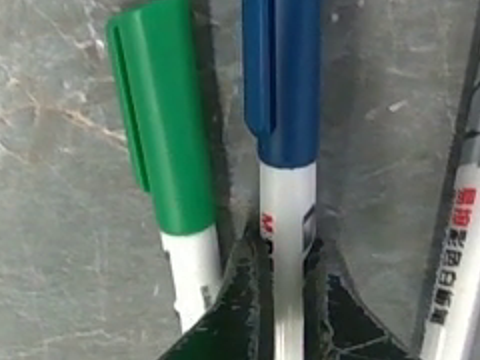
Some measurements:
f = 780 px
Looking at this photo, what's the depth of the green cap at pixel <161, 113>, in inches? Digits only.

5.0

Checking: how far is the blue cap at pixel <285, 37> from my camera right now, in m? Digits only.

0.122

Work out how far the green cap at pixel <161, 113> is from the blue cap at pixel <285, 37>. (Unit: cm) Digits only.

2.4

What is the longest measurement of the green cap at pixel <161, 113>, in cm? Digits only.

4.0

